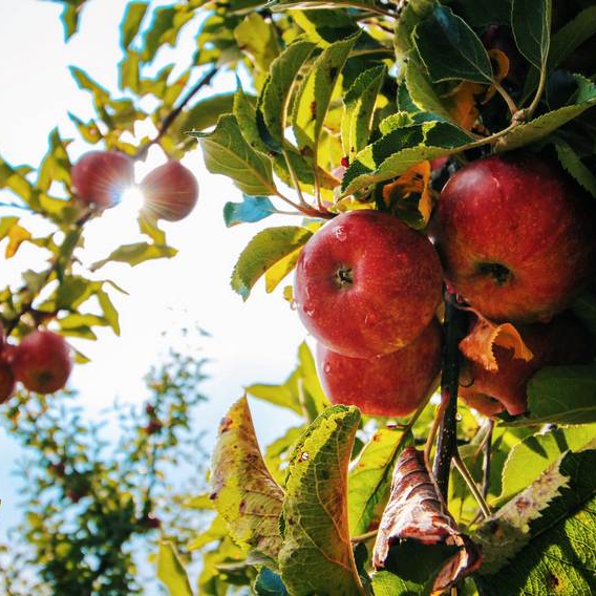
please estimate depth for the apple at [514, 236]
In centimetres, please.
43.3cm.
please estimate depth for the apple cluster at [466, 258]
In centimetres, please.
44.8cm.
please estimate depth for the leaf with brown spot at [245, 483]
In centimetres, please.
41.4cm.
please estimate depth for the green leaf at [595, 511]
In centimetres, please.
35.8cm.
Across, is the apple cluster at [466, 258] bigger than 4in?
Yes.
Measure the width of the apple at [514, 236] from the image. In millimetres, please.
75mm.
